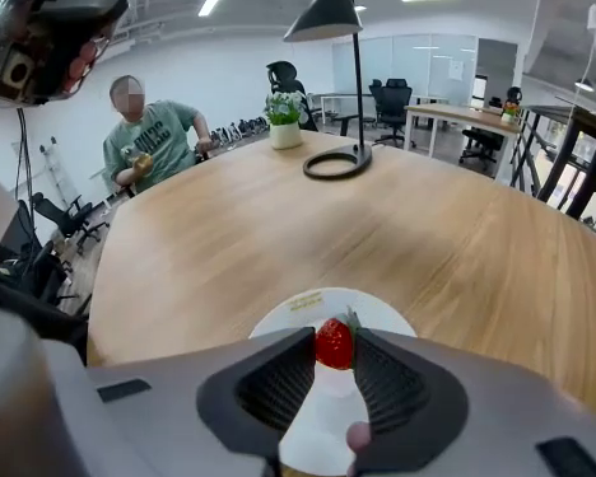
Q1. farther from camera: the spot at pixel (196, 199) or the strawberry near (334, 344)?
A1. The spot at pixel (196, 199) is the more distant one.

Q2. What's the range from the camera to the spot at pixel (354, 167)?
A2. The depth is 38.5 centimeters.

Q3. Along the viewing direction, how far away is the spot at pixel (236, 267)?
A3. Depth: 24.6 centimeters.

Q4. From this vantage point, how far off is the spot at pixel (383, 308)?
A4. Looks like 15.4 centimeters.

Q5. Which sits further from the lens, the spot at pixel (501, 169) or the spot at pixel (271, 358)?
A5. I think the spot at pixel (501, 169).

Q6. Determine the distance from the strawberry near (334, 344) to the spot at pixel (383, 308).
A6. I'd say 7.6 centimeters.

Q7. What's the depth of the spot at pixel (396, 94) in this frame?
A7. Estimated at 232.7 centimeters.

Q8. Estimate the true distance between the spot at pixel (271, 358) and the spot at pixel (236, 267).
A8. Looks like 18.6 centimeters.

